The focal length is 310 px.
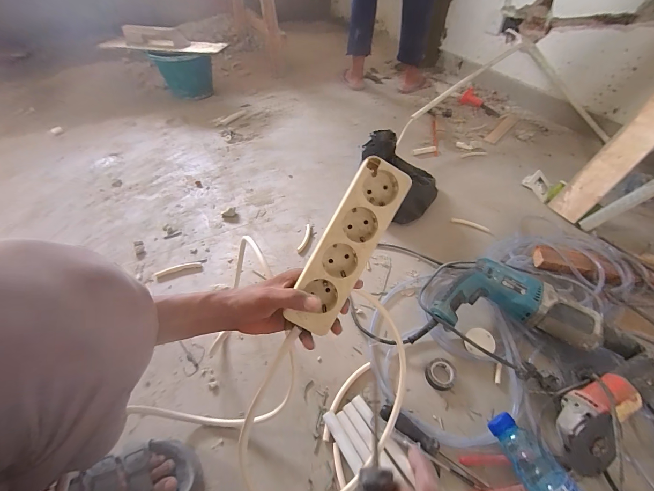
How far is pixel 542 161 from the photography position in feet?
3.821

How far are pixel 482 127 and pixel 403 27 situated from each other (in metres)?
0.987

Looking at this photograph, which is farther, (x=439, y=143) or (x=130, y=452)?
(x=439, y=143)

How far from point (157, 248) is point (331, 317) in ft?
2.126

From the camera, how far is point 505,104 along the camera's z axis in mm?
1515

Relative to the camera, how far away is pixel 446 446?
50.4 centimetres

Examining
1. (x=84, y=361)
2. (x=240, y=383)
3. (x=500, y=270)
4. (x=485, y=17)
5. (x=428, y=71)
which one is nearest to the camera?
(x=84, y=361)

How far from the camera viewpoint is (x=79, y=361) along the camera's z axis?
0.186m

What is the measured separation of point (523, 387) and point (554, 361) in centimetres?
10.8

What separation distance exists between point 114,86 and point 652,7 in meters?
2.147

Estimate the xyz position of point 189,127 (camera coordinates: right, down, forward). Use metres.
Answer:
(-0.541, -0.465, 1.279)

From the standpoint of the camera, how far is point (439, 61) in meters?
1.835

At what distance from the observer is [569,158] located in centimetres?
117.9

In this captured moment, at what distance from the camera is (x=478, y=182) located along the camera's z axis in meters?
1.054

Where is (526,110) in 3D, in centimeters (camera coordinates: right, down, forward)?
(95.1, -63.7, 146.0)

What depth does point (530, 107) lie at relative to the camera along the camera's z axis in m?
1.466

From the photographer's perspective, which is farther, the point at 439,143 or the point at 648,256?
the point at 439,143

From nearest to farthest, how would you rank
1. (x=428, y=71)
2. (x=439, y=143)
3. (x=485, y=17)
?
(x=439, y=143) → (x=485, y=17) → (x=428, y=71)

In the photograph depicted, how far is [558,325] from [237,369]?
0.629m

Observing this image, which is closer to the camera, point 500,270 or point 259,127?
point 500,270

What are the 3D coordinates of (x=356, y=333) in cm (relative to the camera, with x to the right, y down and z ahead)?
(6.3, 18.6, 65.0)

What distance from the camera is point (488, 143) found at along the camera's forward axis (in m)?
1.256

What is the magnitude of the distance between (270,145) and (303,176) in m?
0.231
